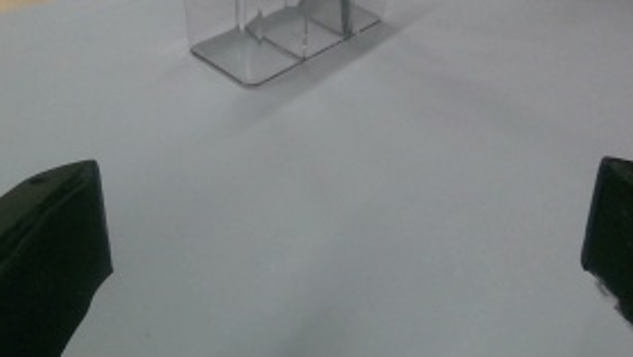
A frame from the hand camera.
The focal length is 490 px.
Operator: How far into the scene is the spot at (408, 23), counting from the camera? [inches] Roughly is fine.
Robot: It's 13 in away.
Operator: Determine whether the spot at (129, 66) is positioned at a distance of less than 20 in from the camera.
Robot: yep
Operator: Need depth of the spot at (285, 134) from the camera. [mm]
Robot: About 243 mm.
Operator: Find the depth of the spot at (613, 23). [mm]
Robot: About 359 mm from the camera.
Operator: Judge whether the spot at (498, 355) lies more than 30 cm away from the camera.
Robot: nope
